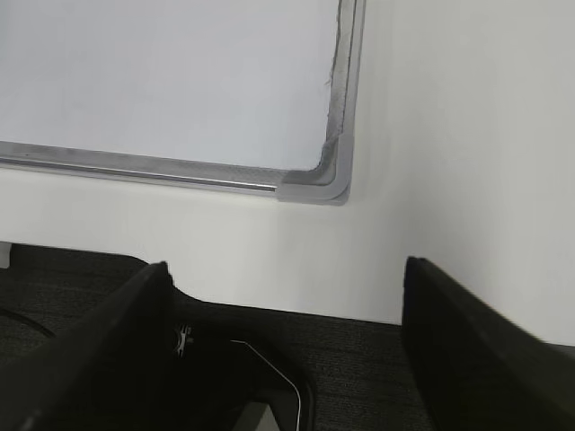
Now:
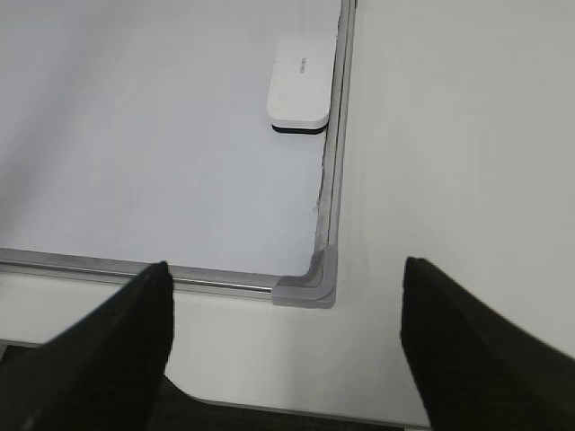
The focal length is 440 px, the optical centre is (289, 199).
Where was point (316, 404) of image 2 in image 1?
[327, 308]
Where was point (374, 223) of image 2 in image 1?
[399, 100]
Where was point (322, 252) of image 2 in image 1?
[335, 141]
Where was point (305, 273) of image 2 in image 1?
[314, 167]
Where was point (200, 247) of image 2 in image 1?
[191, 134]
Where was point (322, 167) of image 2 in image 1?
[338, 24]
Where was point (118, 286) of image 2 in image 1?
[101, 181]
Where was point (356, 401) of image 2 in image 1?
[369, 306]
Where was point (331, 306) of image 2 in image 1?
[343, 203]
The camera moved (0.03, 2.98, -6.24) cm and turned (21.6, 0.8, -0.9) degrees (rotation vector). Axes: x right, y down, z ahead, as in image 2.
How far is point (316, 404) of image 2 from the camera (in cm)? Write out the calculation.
Match in image 1: (327, 308)
Lens distortion: small
Without the rotation = (327, 308) rotated by (-21.6, -0.8, 0.9) degrees = (324, 513)
Parallax in y = 513 - 404 = 109 px
Pixels from centre = 513 - 199 = 314 px
Depth = (focal length * move down - pixels from centre * move ahead) / parallax = (440 * 2.98 - 314 * (-6.24)) / 109 = (1311.2 - (-1959.36)) / 109 = 3270.56 / 109 = 30.0 cm
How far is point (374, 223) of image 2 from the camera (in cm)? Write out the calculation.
Match in image 1: (399, 100)
Lens distortion: small
Without the rotation = (399, 100) rotated by (-21.6, -0.8, 0.9) degrees = (391, 270)
Parallax in y = 270 - 223 = 47 px
Pixels from centre = 270 - 199 = 71 px
Depth = (focal length * move down - pixels from centre * move ahead) / parallax = (440 * 2.98 - 71 * (-6.24)) / 47 = (1311.2 - (-443.04)) / 47 = 1754.24 / 47 = 37.3 cm
